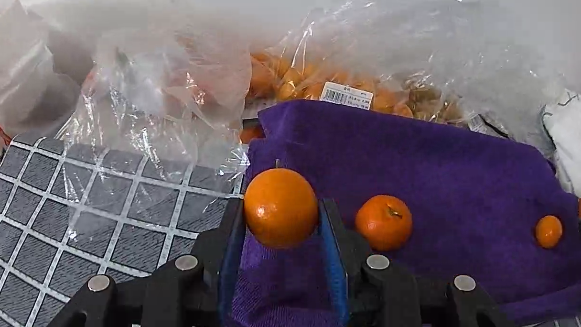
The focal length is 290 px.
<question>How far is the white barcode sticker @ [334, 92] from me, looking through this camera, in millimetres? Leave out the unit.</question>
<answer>331</answer>
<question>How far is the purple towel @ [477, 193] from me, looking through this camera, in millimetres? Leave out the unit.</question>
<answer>255</answer>
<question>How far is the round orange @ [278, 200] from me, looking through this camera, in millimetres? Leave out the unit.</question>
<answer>108</answer>
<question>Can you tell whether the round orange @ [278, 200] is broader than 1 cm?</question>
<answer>yep</answer>
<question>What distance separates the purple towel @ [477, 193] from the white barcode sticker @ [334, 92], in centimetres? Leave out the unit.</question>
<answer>19.9</answer>
